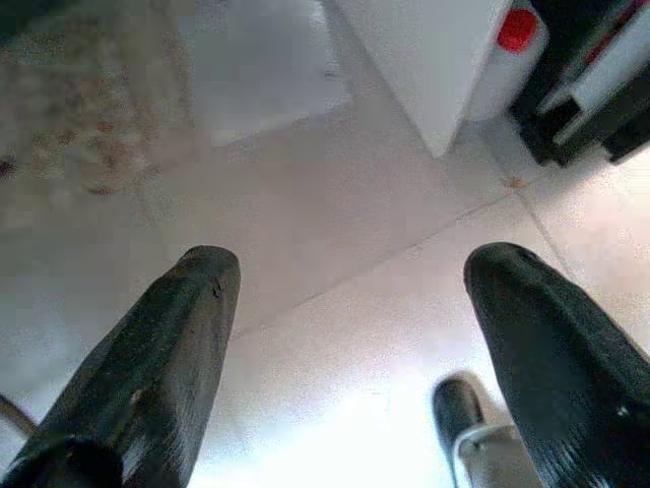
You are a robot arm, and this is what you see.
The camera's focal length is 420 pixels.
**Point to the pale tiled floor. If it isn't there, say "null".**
(335, 295)

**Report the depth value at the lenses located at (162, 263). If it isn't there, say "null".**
null

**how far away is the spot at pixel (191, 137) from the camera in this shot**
roughly 72.5cm

